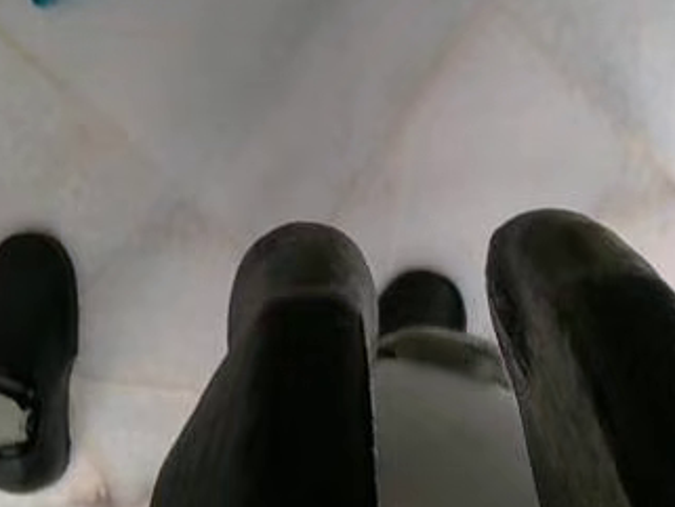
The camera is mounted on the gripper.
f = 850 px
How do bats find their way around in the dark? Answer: Most bats use echolocation, making high-pitched sounds and listening for the echoes.
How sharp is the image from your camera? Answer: Rather soft and blurry.
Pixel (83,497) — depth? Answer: about 65 cm
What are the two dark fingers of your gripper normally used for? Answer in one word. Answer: Grasping
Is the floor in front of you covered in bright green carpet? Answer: No, it's pale and smooth.
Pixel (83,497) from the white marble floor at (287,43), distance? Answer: about 38 cm
